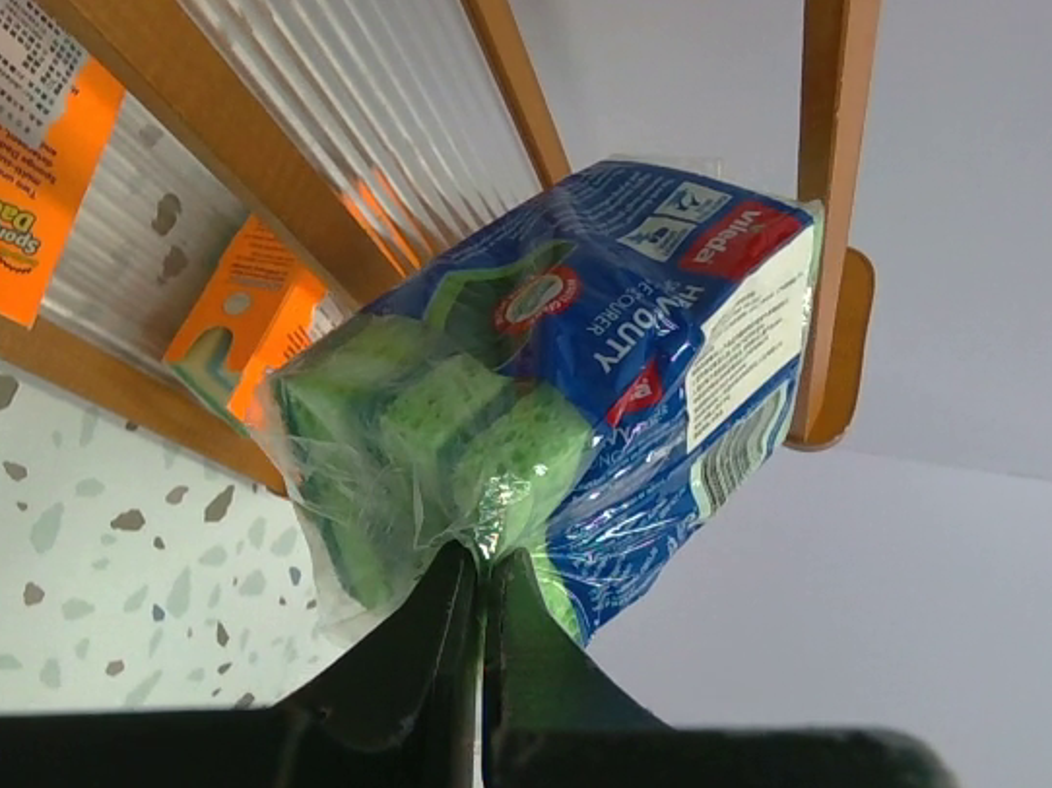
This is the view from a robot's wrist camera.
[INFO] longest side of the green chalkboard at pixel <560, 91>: not in this picture
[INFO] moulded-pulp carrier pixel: not found
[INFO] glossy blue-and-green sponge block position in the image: <573, 365>
